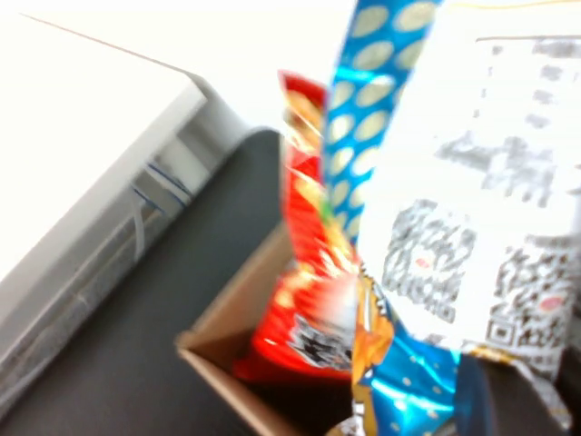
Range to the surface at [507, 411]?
I'd estimate 0.085 metres.
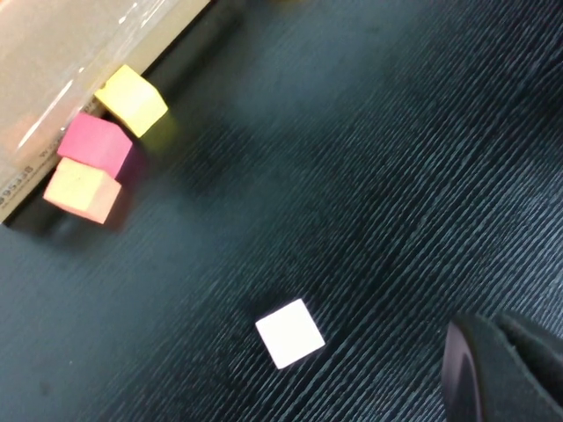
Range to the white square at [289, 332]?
I'd estimate 0.384 metres.
